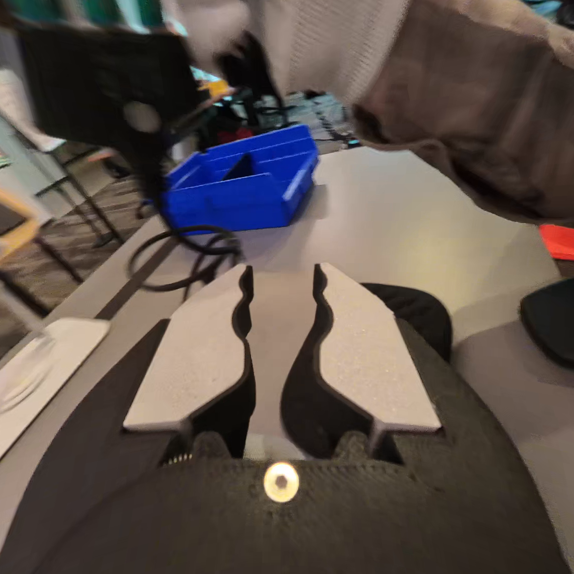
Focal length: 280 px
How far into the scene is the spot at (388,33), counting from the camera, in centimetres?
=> Approx. 15.1 centimetres.
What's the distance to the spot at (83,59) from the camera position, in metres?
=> Approx. 0.128 metres.
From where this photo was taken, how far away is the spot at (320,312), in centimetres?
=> Approx. 10.3 centimetres.
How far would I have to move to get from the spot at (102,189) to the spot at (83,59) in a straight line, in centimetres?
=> Approx. 570.4 centimetres.
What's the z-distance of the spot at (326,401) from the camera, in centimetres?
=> Approx. 6.9 centimetres.
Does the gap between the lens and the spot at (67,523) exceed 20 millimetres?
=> Yes.
